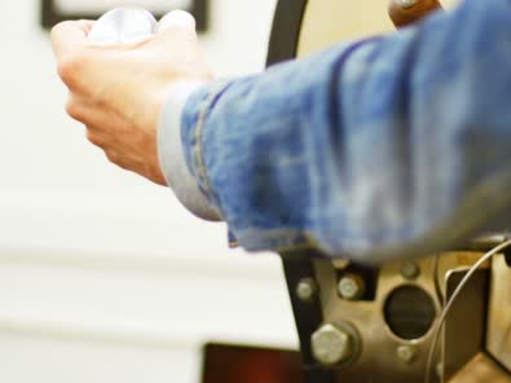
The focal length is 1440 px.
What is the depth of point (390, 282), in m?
1.438
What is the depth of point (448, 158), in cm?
83.1
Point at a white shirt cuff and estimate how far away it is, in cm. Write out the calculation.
Pixel: (179, 159)
Endpoints: (167, 97), (197, 216)
Size in pixels = √((197 - 167)² + (216 - 97)²) = 123 px
Actual size ≈ 8.6 cm
Distance = focal length × actual size / size in pixels = 1440 × 8.6 / 123 = 100.7 cm
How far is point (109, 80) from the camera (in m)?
1.110
